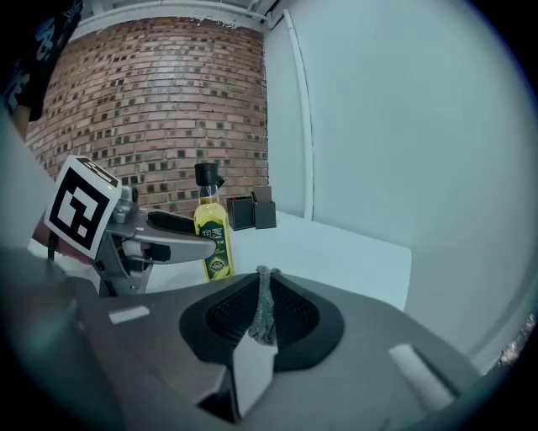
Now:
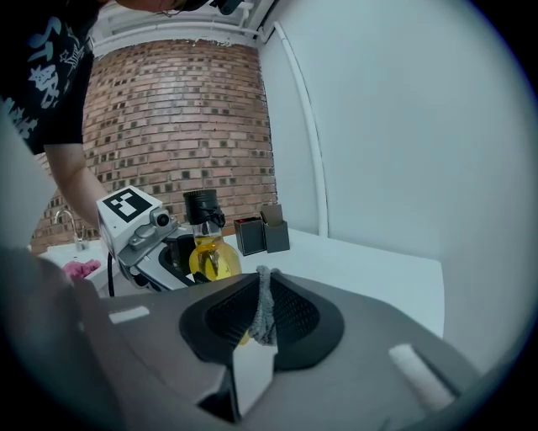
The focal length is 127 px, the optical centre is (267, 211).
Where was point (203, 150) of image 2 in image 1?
[200, 130]
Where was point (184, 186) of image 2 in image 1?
[179, 165]
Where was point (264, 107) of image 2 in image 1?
[263, 92]
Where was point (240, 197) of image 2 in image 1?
[233, 178]
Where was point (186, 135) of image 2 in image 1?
[183, 114]
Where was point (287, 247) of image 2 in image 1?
[274, 225]
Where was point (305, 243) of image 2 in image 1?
[290, 225]
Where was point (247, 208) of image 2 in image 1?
[239, 189]
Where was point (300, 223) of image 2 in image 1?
[287, 205]
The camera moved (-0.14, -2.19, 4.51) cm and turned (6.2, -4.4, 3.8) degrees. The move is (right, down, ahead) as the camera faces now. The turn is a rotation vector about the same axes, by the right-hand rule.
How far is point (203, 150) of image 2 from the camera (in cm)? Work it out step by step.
Match in image 1: (200, 130)
Lens distortion: too large to triangulate
Depth by eye: about 64.8 cm
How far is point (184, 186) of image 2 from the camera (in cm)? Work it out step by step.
Match in image 1: (179, 165)
Lens distortion: too large to triangulate
Depth by eye: about 61.9 cm
